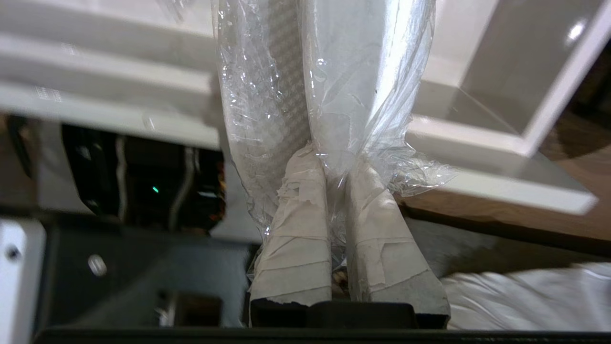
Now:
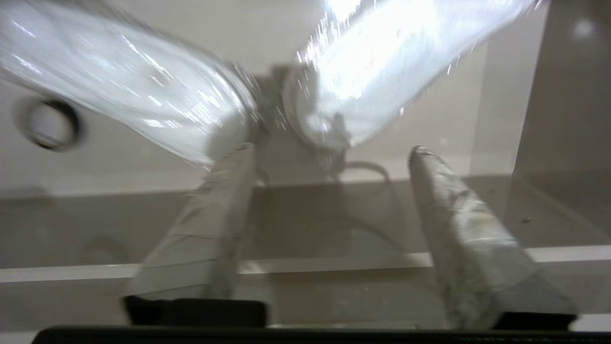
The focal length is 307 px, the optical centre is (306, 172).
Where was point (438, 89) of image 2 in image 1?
out of view
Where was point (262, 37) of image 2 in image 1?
out of view
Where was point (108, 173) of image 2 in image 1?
out of view
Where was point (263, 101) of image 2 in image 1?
out of view
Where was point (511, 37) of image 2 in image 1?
out of view
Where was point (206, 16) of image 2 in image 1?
out of view
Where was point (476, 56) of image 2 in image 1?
out of view
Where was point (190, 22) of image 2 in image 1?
out of view
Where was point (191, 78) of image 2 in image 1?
out of view
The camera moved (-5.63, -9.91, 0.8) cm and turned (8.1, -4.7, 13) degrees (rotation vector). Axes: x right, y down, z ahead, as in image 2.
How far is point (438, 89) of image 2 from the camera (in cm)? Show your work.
Same point in image 1: out of view, so can't triangulate
Depth ≈ 31.8 cm
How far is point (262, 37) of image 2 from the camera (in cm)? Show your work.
Same point in image 1: out of view, so can't triangulate
Depth ≈ 29.5 cm
